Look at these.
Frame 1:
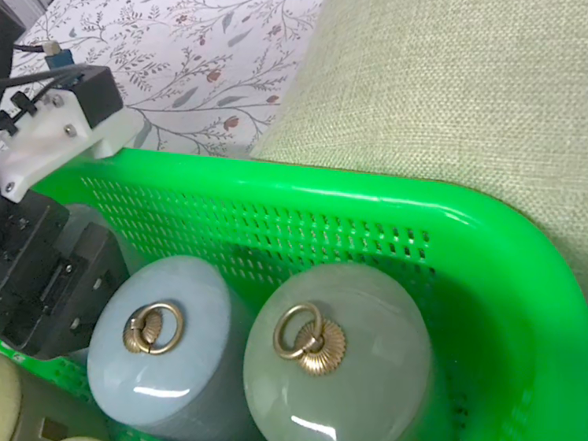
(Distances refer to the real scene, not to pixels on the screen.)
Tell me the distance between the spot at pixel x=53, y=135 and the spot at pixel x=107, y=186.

~61 mm.

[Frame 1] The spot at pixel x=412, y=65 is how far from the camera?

~243 mm.

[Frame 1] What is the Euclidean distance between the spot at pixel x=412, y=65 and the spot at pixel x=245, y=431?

~188 mm.

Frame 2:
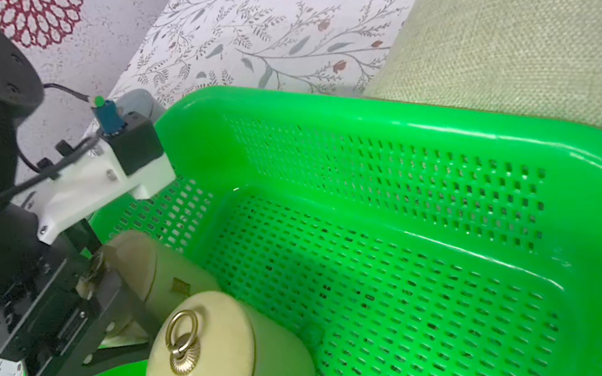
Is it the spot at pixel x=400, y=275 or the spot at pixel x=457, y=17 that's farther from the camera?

The spot at pixel x=400, y=275.

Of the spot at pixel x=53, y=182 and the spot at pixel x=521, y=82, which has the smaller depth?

The spot at pixel x=521, y=82.

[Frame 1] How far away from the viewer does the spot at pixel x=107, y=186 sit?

~347 mm.

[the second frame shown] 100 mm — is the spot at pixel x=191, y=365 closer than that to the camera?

No.

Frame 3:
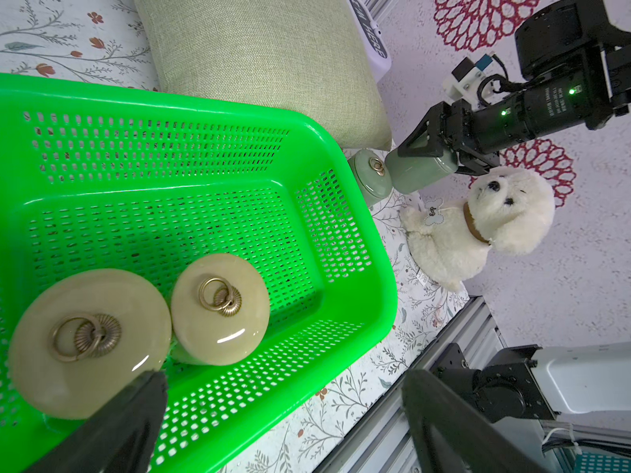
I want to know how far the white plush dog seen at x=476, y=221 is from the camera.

~475 mm.

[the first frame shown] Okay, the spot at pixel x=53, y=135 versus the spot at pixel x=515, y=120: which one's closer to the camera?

The spot at pixel x=515, y=120.

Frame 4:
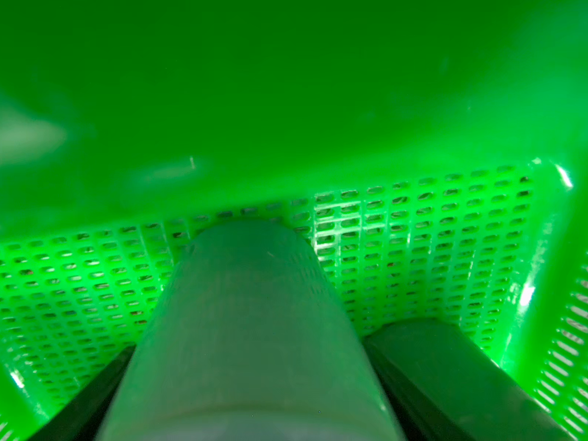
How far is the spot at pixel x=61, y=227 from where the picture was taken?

~98 mm.

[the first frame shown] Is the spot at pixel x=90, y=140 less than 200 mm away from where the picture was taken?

No.

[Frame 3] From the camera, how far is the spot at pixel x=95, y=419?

~65 mm.

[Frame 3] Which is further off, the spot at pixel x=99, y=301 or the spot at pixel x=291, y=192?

The spot at pixel x=291, y=192.

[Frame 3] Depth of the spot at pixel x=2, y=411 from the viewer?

~149 mm.

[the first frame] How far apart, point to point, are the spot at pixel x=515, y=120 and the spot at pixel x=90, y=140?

~226 mm.

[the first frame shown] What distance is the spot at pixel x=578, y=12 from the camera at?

~218 mm.

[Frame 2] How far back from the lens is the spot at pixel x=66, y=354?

~223 mm.

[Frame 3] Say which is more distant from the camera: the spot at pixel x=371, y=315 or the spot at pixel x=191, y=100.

The spot at pixel x=371, y=315.

